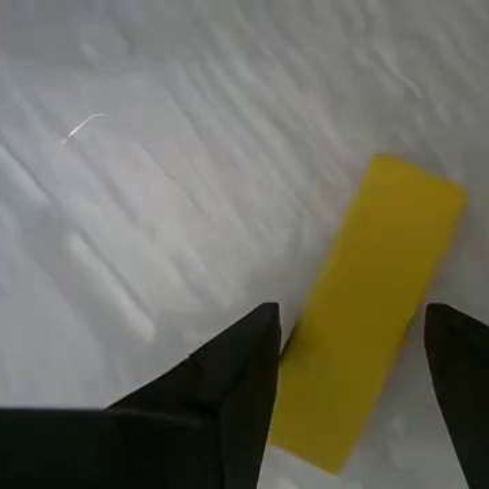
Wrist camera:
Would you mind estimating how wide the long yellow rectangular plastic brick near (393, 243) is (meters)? 0.024 m.
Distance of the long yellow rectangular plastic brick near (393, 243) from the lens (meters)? 0.107 m.
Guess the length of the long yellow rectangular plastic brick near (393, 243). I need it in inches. 3.0 in.
